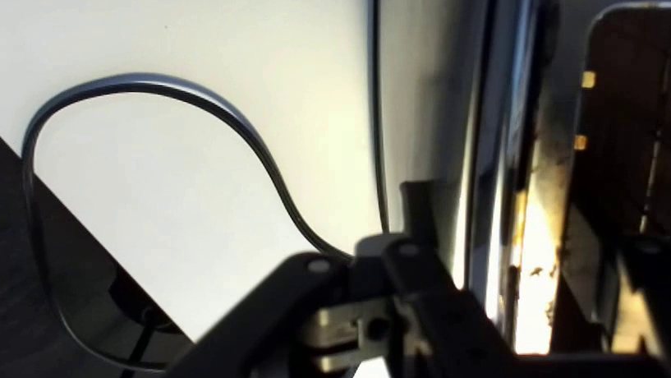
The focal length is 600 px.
So how far away from us is the spot at (x=204, y=41) in this picture? No need to be exact. 32 cm
What's the camera's distance to the spot at (x=517, y=117)? No need to be exact. 13 cm
How far does the spot at (x=290, y=35) lie from the point of view of this shot? No need to be exact. 32 cm
does the camera sit more than 20 cm from the spot at (x=131, y=230) Yep
Tell me the distance between the spot at (x=575, y=16) and the spot at (x=290, y=35). No need to be exact. 21 cm
Is the spot at (x=277, y=103) or the spot at (x=575, y=16) the nearer one? The spot at (x=575, y=16)
Estimate how far from the lens the spot at (x=163, y=25) is. No need to be exact. 32 cm
